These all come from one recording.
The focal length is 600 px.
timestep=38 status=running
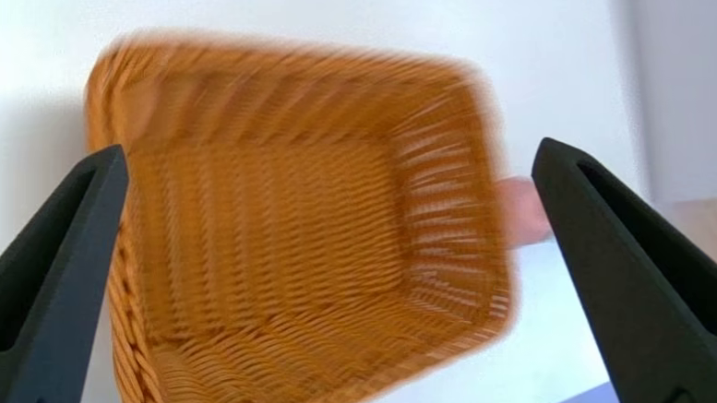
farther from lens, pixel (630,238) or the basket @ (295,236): basket @ (295,236)
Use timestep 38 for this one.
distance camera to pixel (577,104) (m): 0.768
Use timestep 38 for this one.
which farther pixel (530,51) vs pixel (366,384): pixel (530,51)
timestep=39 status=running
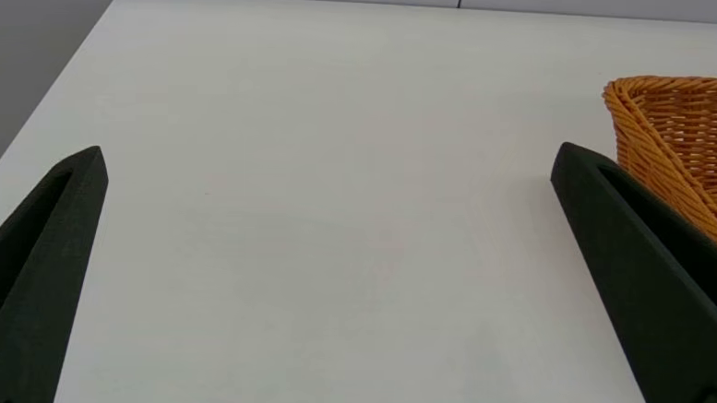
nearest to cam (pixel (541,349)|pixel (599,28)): pixel (541,349)
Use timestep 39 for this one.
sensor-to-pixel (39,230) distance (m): 0.091
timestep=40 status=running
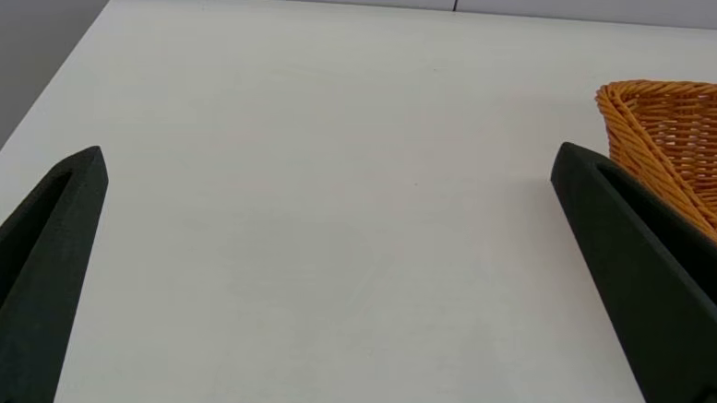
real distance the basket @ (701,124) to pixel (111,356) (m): 0.443
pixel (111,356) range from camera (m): 0.317
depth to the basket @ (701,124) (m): 0.469
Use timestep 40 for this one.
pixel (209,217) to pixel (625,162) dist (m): 0.280
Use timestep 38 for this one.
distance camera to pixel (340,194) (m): 0.452
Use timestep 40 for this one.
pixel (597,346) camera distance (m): 0.375
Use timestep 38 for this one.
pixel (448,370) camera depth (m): 0.529
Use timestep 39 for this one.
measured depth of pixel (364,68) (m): 0.594
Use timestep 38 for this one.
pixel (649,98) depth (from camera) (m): 0.888
